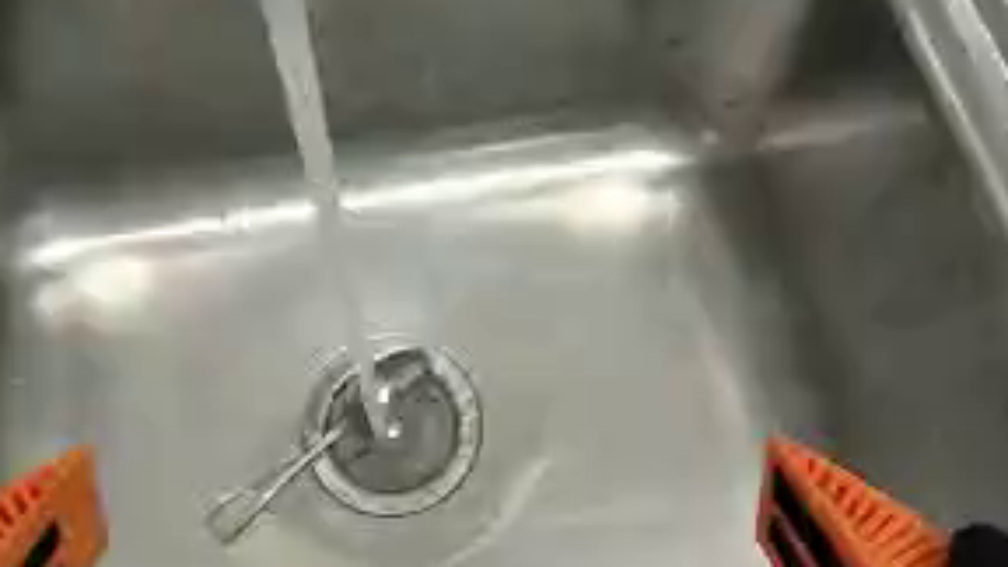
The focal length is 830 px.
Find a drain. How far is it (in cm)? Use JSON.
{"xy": [400, 477], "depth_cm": 52.1}
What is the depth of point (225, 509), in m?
0.511
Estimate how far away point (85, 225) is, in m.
0.549
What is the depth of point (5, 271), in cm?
53.1
